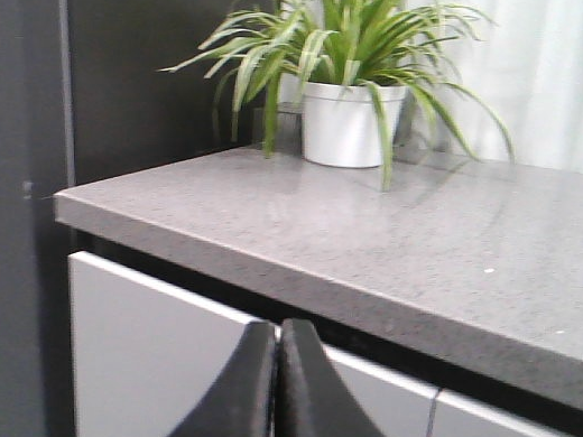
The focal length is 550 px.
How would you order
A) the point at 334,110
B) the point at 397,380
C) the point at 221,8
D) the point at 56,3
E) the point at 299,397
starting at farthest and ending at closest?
the point at 221,8, the point at 334,110, the point at 56,3, the point at 397,380, the point at 299,397

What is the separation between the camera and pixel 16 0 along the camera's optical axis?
653 mm

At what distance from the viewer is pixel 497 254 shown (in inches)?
22.93

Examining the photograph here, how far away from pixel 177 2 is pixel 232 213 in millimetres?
421

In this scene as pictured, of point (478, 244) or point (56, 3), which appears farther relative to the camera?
point (56, 3)

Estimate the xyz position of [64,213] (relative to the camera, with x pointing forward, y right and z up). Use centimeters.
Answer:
(68.5, -28.6, 0.6)

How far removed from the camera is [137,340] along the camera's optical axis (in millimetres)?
652

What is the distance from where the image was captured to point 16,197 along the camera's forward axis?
2.432 feet

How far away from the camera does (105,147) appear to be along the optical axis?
820 millimetres

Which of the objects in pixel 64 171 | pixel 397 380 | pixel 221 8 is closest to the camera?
pixel 397 380

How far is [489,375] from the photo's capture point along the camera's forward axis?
17.47 inches

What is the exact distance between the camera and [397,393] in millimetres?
479

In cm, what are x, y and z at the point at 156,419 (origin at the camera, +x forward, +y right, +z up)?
(66.6, -16.2, -24.1)

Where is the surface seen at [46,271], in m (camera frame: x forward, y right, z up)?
(0.770, -0.347, -0.076)

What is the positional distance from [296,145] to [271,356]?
0.973 m

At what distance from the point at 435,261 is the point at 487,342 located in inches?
5.00

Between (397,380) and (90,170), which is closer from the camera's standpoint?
(397,380)

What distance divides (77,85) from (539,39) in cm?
73.7

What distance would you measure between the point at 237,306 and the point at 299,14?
0.449 m

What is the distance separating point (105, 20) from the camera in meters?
0.766

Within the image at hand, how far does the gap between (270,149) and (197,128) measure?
0.161 m

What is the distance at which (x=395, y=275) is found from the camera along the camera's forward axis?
0.514 m

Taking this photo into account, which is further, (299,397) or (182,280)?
(182,280)
